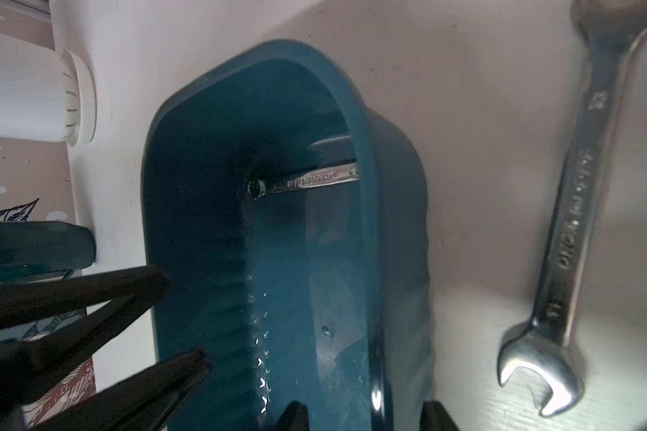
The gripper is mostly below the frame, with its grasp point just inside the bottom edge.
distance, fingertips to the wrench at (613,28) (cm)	14.3
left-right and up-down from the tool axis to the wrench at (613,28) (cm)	8.2 right, 10.4 up
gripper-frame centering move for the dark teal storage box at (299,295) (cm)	3.9 left, 2.3 down
